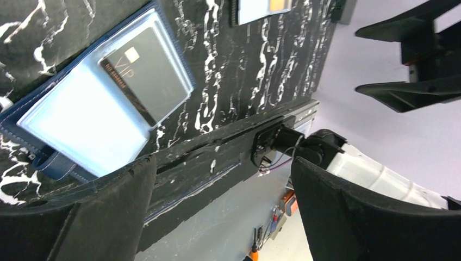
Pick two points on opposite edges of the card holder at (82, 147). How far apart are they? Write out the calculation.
True span ~ 16.2 cm
Opposite edges: (33, 163), (181, 50)
Apparent span = sqrt((181 - 33)**2 + (163 - 50)**2) = 186 px
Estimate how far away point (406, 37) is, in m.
0.34
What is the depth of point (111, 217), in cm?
9.2
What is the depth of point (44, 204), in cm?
7.3
